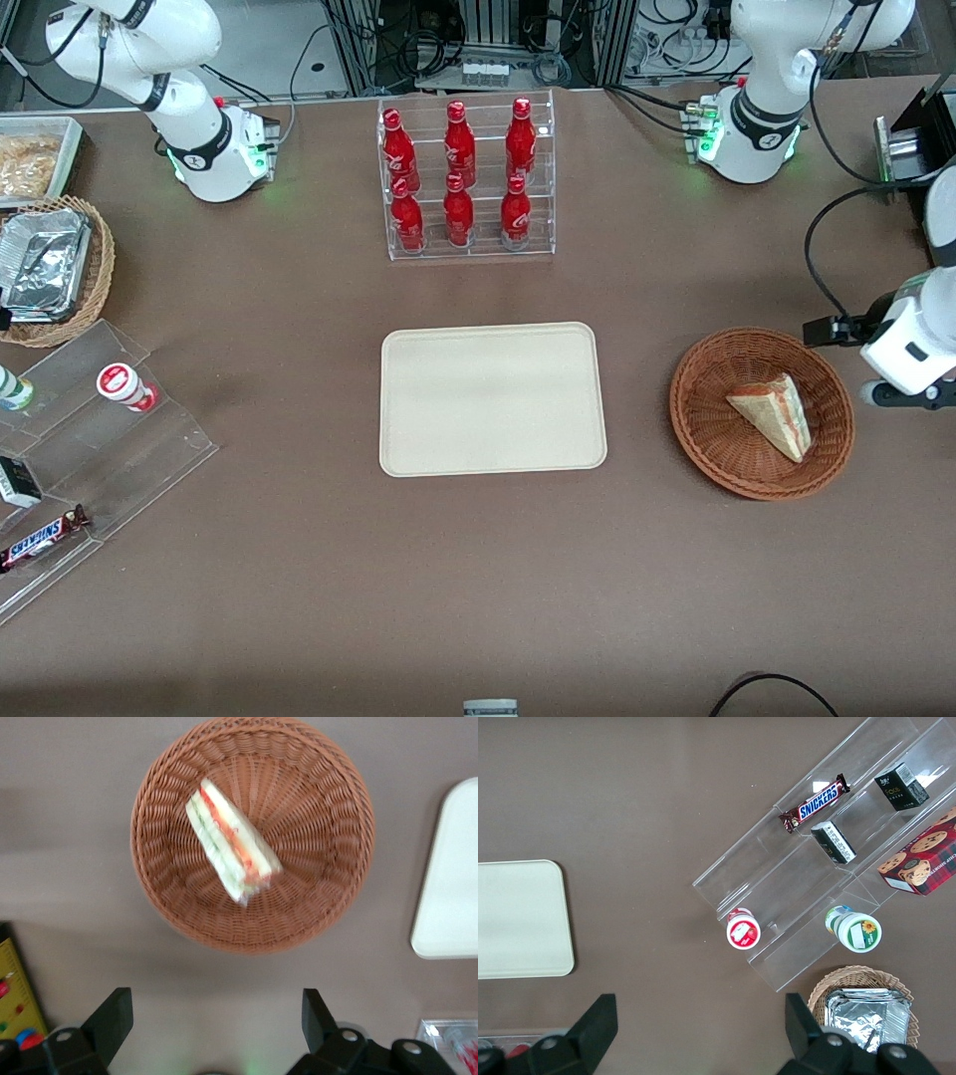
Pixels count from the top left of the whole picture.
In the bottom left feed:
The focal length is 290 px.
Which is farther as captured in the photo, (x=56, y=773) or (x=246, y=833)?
(x=56, y=773)

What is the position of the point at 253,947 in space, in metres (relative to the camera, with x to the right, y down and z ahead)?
(0.018, 0.068, 0.409)

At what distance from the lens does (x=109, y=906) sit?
0.44 meters

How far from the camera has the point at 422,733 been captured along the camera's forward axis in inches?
13.59

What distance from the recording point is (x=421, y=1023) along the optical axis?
532mm

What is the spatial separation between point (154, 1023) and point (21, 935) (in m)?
0.27

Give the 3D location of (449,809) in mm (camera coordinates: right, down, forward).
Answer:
(273, -118, 378)

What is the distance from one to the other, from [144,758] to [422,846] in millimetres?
388

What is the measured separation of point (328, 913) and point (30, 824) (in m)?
0.42

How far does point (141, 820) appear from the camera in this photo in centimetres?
33.4

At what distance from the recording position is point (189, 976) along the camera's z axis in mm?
496

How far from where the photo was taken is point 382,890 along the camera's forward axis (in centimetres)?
42.7

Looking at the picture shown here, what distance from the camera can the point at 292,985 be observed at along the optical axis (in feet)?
1.64

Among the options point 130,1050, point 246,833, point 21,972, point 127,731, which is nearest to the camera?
point 246,833

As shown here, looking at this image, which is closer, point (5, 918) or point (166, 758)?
point (166, 758)

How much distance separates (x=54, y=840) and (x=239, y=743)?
287 millimetres

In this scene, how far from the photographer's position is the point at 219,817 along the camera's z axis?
317 millimetres
